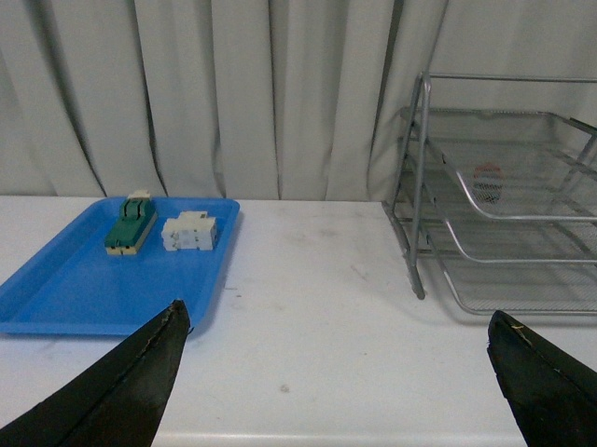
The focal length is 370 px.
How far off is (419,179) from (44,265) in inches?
20.98

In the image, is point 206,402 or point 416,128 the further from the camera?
point 416,128

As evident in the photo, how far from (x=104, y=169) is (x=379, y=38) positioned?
54.1cm

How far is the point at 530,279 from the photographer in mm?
536

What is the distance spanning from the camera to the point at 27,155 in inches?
27.49

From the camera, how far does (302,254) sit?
0.589m

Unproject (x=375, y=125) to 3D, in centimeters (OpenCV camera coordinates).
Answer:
(13.7, -18.4, 65.9)

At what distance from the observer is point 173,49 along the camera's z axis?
0.582 meters

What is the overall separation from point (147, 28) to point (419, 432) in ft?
2.095

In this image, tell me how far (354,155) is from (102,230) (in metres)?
0.462

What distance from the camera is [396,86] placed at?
60.9 cm

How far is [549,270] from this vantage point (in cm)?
55.5

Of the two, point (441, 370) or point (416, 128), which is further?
point (416, 128)

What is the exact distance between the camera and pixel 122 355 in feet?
0.249

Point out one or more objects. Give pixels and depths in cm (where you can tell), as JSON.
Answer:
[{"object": "rack", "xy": [504, 205]}, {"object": "green-and-beige block", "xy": [131, 226], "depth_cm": 58.9}]

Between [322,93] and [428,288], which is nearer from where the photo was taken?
[428,288]

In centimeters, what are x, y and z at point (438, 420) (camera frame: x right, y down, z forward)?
(13.3, 18.1, 34.8)

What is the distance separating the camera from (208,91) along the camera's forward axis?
615mm
